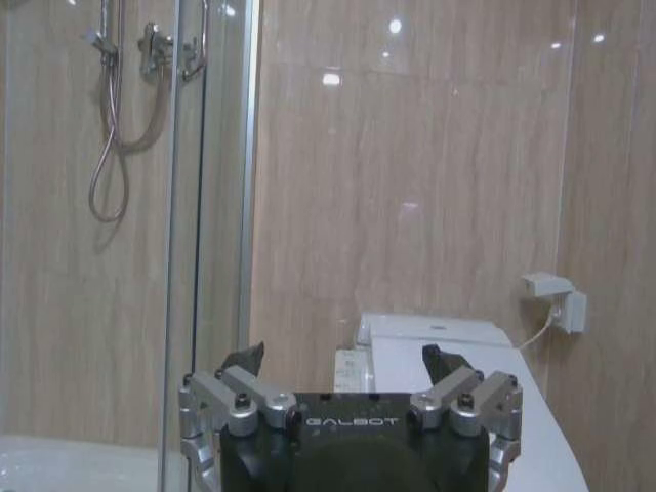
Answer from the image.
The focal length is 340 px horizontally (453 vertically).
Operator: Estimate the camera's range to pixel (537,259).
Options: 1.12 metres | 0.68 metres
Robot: 1.12 metres
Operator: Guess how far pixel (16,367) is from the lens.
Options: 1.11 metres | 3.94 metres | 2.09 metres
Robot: 1.11 metres
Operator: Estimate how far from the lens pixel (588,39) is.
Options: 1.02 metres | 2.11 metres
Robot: 1.02 metres
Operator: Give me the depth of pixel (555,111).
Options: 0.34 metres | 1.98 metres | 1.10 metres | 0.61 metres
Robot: 1.10 metres
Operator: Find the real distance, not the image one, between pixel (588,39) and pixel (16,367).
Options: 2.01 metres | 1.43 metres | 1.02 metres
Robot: 2.01 metres
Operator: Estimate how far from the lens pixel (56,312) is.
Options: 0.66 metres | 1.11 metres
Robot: 1.11 metres
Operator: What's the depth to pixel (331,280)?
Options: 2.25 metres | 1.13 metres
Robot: 1.13 metres
